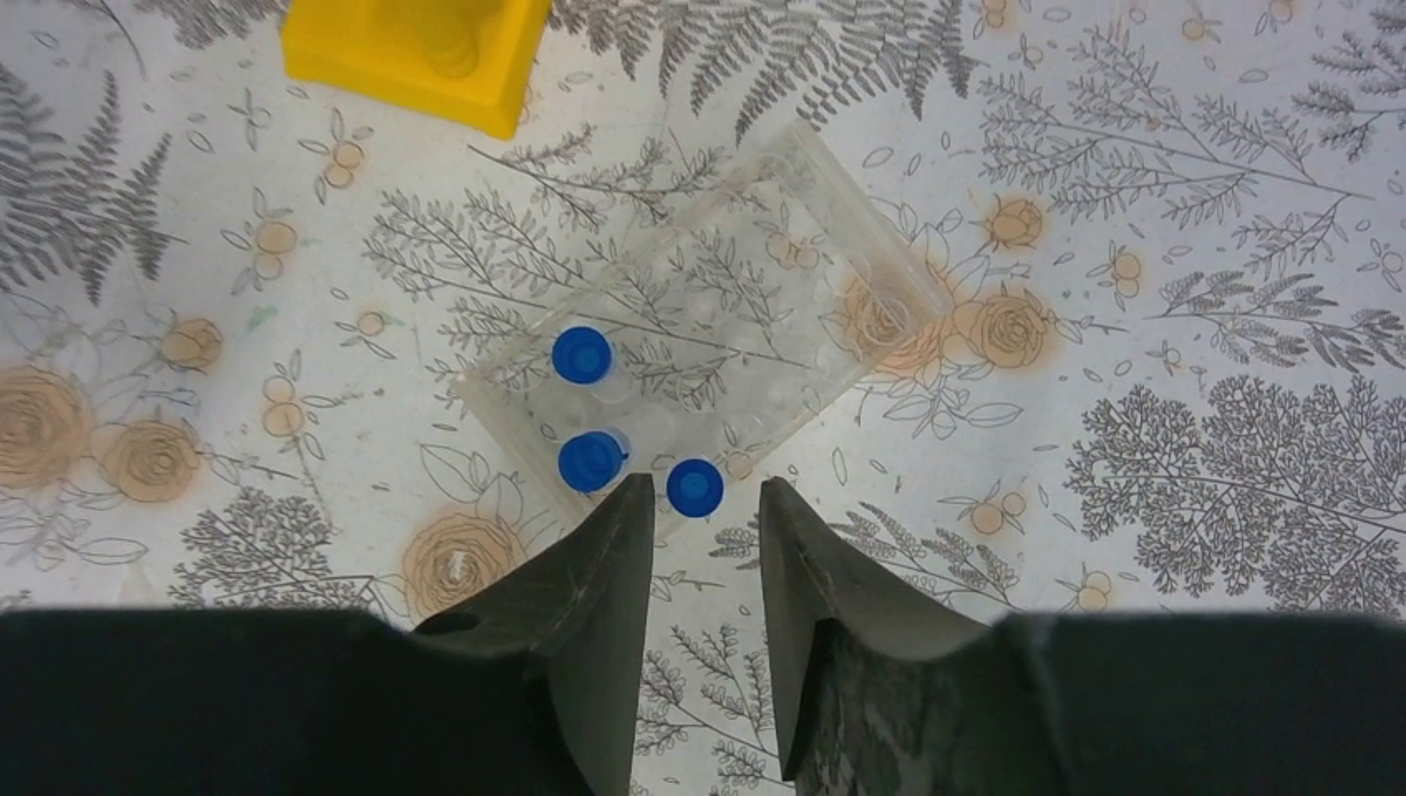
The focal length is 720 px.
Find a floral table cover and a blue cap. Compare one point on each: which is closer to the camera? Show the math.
Floral table cover: pixel (1119, 446), depth ≈ 25.6 cm
Blue cap: pixel (695, 480), depth ≈ 15.5 cm
Comparison: 15.5 < 25.6
Closer: blue cap
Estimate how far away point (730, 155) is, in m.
0.252
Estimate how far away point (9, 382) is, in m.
0.228
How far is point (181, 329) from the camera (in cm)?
23.4
